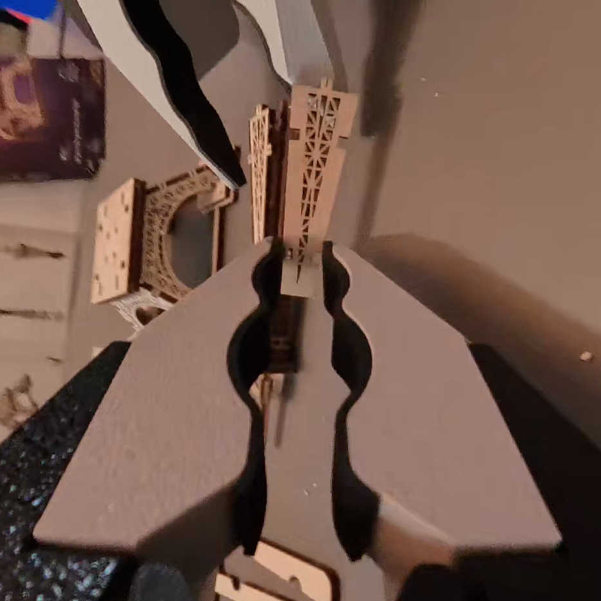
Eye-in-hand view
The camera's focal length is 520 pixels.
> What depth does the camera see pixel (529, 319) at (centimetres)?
11.7 centimetres
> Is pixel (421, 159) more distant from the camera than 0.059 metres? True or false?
True
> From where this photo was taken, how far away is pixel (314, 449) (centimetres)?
16.6 centimetres
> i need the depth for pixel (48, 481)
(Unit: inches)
2.8 inches
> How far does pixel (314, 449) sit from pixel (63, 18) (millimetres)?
538 millimetres
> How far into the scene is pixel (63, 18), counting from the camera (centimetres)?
51.8 centimetres
